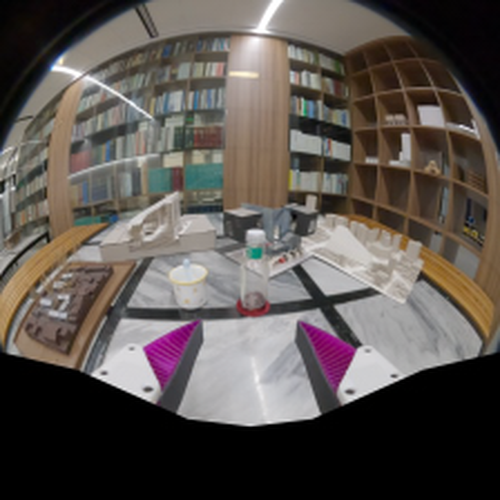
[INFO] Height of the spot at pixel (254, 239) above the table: 7.9 in
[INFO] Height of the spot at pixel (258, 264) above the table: 5.7 in
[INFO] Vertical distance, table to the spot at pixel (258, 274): 4.9 in
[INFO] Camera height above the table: 13.5 in
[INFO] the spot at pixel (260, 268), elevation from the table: 5.4 in
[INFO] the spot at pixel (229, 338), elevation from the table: 0.0 in
